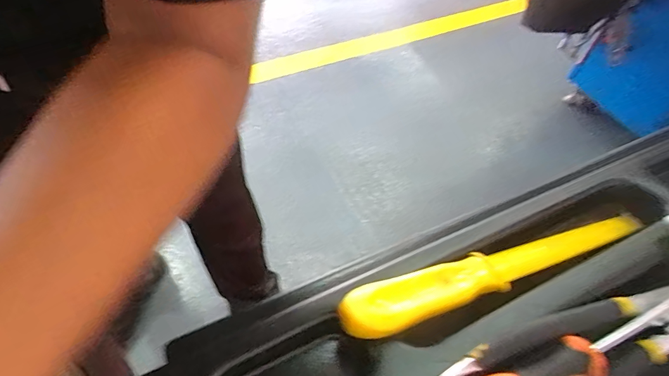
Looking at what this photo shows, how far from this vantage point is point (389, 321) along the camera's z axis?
23.8cm

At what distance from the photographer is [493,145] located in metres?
1.338

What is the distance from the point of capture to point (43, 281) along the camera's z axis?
6.04 inches

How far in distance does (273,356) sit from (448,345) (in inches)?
4.28

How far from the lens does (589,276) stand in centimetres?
26.6

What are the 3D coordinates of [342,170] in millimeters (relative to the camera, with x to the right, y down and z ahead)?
(25, -56, 1276)

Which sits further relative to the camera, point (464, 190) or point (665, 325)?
point (464, 190)

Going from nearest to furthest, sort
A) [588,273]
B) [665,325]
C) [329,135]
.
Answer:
1. [665,325]
2. [588,273]
3. [329,135]

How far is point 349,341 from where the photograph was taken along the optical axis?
0.258 meters

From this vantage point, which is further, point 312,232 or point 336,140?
point 336,140

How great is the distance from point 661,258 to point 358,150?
43.12 inches

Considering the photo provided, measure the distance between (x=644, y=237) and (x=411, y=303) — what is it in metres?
0.182

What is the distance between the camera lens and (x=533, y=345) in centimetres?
21.0

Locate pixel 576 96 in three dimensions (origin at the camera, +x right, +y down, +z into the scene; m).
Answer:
(0.803, -0.304, 1.330)

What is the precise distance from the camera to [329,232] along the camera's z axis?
44.95 inches

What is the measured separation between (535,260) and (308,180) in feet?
3.214

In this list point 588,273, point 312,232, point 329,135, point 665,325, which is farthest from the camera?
point 329,135

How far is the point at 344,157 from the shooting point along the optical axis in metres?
1.310

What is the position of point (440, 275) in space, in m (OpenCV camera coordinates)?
(0.071, 0.058, 0.268)

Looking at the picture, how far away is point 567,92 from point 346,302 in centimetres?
143.5

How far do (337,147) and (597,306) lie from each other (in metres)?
1.133

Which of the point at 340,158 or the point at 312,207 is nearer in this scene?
the point at 312,207

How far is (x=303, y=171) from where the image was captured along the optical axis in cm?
124.9
